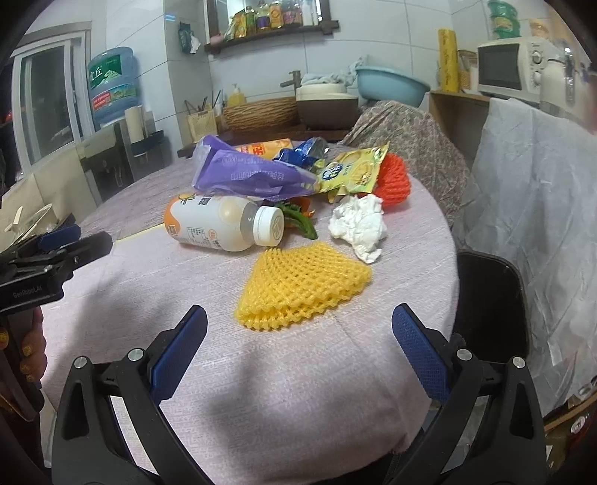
farther from camera: point (x=429, y=151) than the crumpled white tissue?
=> Yes
is there a black bin here
=> Yes
How far apart, point to point, are the yellow snack packet at pixel (x=351, y=172) and point (x=485, y=320)?
=> Approximately 21.6 inches
How far does point (x=302, y=165) sit from point (x=471, y=186)?
=> Approximately 25.9 inches
How far from the camera would you say point (x=243, y=391) is?
=> Approximately 5.0 inches
